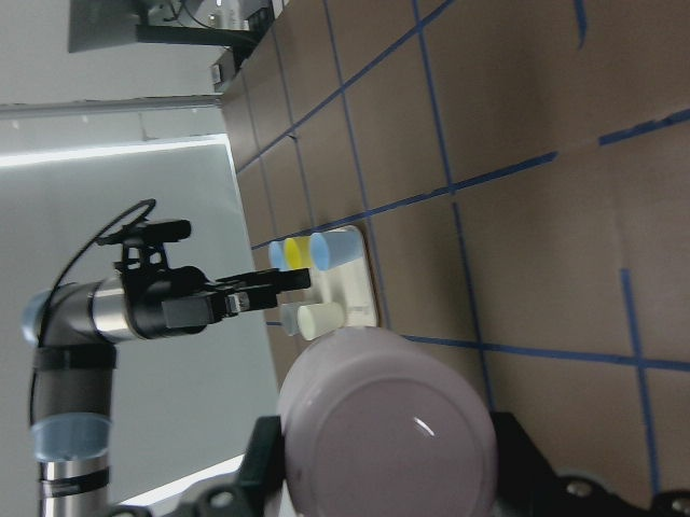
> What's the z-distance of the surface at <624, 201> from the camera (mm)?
517 mm
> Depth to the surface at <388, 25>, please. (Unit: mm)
783 mm
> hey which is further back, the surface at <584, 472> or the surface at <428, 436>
the surface at <584, 472>
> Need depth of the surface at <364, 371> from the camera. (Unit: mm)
138 mm
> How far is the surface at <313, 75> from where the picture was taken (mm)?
1019 mm
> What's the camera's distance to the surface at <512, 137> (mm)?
623 mm
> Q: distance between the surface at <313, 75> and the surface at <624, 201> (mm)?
690 mm
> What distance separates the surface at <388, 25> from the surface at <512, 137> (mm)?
302 mm
